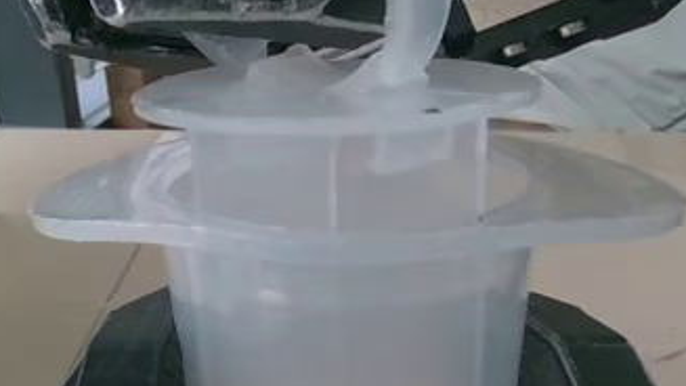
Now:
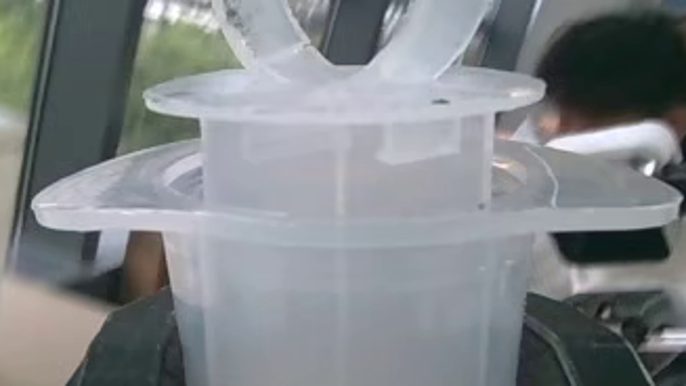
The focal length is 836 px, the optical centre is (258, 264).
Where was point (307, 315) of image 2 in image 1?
moved
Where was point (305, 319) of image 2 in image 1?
moved
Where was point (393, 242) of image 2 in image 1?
moved
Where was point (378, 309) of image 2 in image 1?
moved
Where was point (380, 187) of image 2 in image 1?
moved
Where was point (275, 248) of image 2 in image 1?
moved
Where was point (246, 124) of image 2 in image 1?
moved
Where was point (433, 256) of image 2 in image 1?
moved
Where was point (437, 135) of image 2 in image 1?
moved
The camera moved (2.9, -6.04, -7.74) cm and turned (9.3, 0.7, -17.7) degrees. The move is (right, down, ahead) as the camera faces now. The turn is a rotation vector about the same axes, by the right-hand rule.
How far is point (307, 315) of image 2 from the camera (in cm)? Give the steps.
In image 1: it moved, so can't triangulate
Depth by eye ≈ 7.4 cm
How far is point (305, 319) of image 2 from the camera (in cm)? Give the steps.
In image 1: it moved, so can't triangulate
Depth by eye ≈ 7.4 cm
